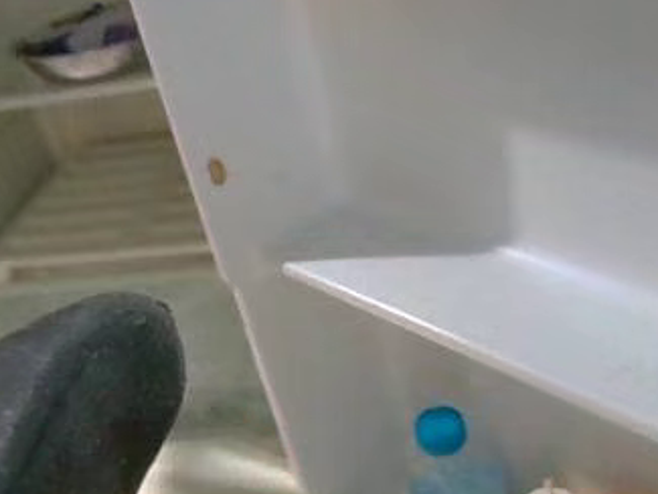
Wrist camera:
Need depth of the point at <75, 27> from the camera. ~73.3cm.
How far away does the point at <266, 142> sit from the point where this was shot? ~44.9cm.
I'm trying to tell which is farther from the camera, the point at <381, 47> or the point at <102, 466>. The point at <381, 47>.
